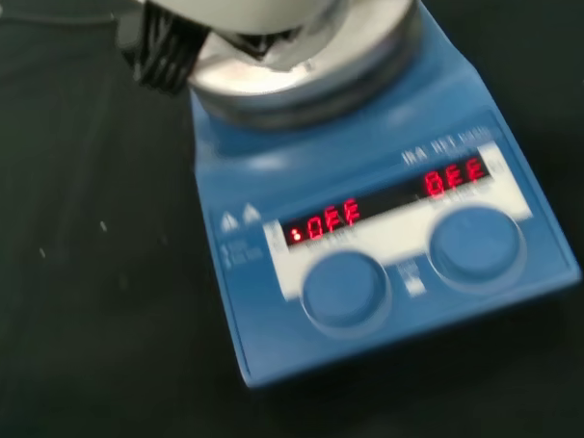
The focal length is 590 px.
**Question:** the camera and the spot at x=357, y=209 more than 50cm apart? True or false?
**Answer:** false

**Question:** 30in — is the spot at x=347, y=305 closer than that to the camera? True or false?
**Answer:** true

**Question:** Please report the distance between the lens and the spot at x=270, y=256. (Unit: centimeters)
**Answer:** 28.6cm

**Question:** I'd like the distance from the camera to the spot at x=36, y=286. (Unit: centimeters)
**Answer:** 39.2cm

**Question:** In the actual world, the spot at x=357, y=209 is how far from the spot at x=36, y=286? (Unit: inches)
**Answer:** 9.1in

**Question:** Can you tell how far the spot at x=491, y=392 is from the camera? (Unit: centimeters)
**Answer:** 26.2cm

